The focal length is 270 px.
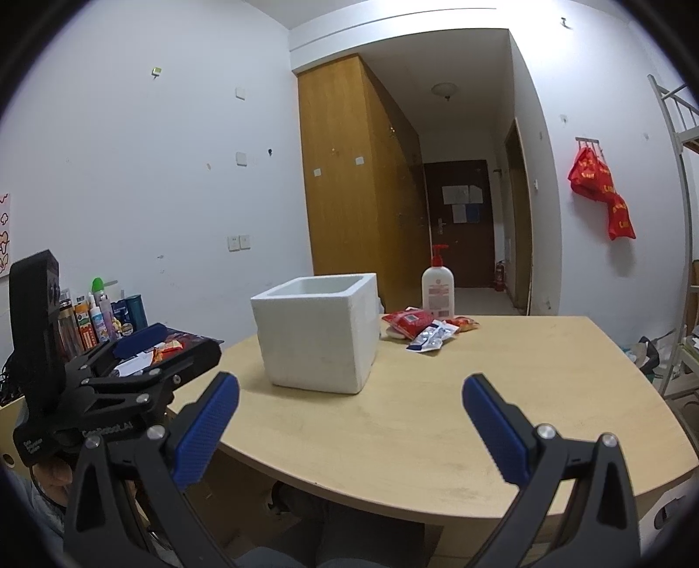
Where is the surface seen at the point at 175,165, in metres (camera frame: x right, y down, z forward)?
(-0.865, -0.651, 0.999)

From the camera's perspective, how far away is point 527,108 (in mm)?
1319

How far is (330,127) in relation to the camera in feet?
5.902

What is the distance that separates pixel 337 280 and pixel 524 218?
114.21 inches

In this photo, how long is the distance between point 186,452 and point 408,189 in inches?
120.67

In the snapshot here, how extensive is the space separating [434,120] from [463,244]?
1.981 m

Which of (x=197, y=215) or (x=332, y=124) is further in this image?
(x=332, y=124)

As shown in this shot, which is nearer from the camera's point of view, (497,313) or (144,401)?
(144,401)

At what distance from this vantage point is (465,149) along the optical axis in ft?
11.458

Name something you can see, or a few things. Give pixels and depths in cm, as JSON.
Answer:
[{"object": "red packet", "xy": [406, 322], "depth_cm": 57.0}, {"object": "blue-and-white packet", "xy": [430, 337], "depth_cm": 53.5}]

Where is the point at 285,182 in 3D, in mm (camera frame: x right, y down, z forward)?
(-476, -838, 1796)

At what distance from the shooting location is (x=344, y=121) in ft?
5.709

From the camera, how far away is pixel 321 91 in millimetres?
1729

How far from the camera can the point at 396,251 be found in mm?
2300

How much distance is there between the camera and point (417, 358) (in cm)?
49.9

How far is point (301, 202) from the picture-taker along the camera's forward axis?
1.992 metres

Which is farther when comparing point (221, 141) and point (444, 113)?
point (444, 113)

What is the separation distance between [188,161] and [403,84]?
7.623ft
